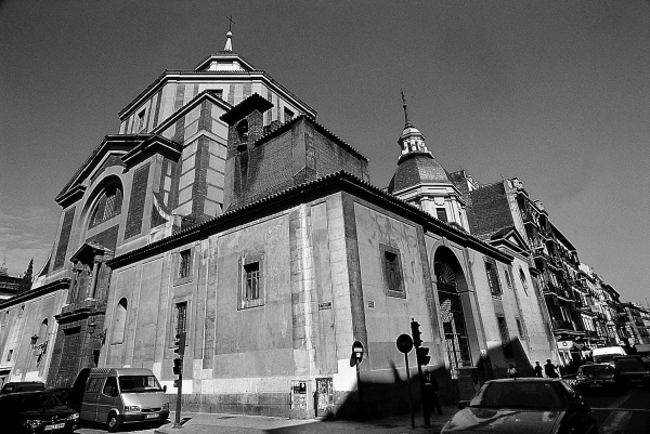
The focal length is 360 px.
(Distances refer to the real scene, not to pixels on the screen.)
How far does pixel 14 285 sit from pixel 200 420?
46750 mm

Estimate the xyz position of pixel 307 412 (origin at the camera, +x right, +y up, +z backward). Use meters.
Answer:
(-0.58, -6.33, -11.53)

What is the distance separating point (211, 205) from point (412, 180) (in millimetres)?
22908

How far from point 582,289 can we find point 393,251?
5521cm

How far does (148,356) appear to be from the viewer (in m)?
18.2

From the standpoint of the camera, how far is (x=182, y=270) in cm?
1859

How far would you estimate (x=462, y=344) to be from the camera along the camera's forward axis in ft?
62.6

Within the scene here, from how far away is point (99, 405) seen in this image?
39.7 ft

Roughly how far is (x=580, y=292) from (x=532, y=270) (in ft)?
88.8

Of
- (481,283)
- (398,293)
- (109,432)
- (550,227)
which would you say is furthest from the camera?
(550,227)

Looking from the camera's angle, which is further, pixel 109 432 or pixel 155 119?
pixel 155 119

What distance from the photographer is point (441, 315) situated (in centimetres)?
1781

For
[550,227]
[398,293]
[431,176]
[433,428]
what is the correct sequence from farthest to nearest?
[550,227], [431,176], [398,293], [433,428]

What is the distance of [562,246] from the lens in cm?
5894

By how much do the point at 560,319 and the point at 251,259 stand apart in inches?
1535

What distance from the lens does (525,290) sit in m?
30.1

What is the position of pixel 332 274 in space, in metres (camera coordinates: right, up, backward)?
(0.25, -2.07, -12.88)

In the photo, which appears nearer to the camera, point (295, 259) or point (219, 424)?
point (219, 424)

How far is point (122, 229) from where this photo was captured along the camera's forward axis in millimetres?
24406

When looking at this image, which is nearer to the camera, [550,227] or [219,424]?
[219,424]

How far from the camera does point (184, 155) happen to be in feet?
81.0

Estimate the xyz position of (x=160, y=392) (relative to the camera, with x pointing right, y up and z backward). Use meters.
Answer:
(-5.86, -6.26, -12.75)

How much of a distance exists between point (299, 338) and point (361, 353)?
2489mm
